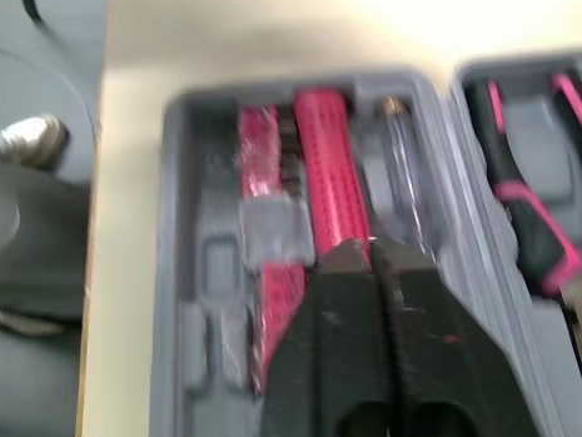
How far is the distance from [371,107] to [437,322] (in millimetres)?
169

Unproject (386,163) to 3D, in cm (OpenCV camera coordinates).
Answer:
(4.1, -2.4, 21.1)

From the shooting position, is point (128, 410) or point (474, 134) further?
point (474, 134)

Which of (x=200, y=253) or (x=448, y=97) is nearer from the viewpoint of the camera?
(x=200, y=253)

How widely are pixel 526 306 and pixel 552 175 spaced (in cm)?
6.1

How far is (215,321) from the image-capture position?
18.4 cm

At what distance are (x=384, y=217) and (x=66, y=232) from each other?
0.24 m

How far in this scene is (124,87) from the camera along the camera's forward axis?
250 mm

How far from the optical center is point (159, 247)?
0.19m

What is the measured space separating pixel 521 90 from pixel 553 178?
0.160 ft

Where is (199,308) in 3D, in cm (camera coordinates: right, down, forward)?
(-3.4, 3.4, 18.6)

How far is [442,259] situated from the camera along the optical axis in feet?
0.60

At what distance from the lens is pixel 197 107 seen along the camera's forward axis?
0.734 ft

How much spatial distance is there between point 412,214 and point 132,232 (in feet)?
0.39

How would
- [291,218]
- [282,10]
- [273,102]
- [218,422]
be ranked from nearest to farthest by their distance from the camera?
[218,422]
[291,218]
[273,102]
[282,10]

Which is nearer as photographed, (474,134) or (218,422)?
(218,422)

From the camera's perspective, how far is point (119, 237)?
0.21 metres

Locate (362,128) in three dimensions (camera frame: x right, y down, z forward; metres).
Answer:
(0.032, -0.041, 0.220)

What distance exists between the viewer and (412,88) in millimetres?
218

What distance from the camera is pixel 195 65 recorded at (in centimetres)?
25.2

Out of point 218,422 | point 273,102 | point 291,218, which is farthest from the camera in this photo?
point 273,102

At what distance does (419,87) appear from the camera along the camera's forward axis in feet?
0.71

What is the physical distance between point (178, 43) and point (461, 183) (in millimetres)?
163
